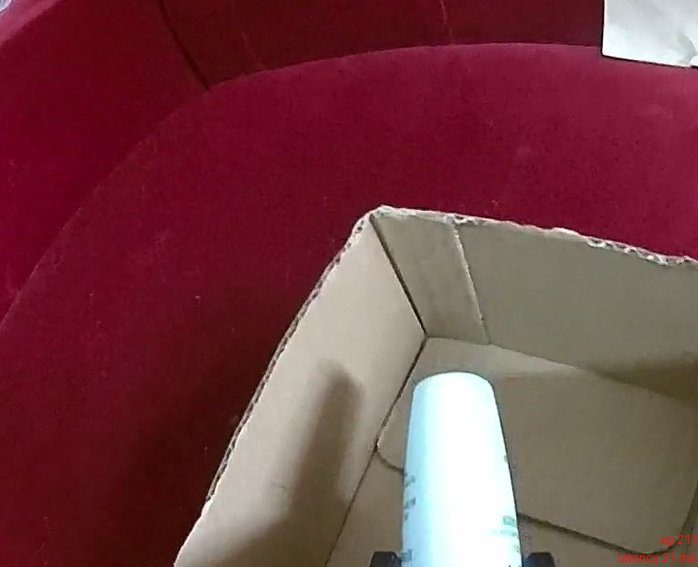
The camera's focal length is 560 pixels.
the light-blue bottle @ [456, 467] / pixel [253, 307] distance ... 17.5 centimeters
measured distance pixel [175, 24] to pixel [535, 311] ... 48.2 centimeters
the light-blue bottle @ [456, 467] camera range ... 11.0 centimeters
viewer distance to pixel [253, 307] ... 26.9 centimeters
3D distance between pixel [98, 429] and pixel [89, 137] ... 29.7 centimeters
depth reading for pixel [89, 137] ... 45.3 centimeters
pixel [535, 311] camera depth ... 16.6 centimeters
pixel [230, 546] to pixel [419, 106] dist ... 27.2 centimeters
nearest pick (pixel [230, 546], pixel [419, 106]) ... Pixel [230, 546]
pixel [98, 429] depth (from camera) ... 26.5 centimeters
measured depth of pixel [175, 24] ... 49.3 centimeters
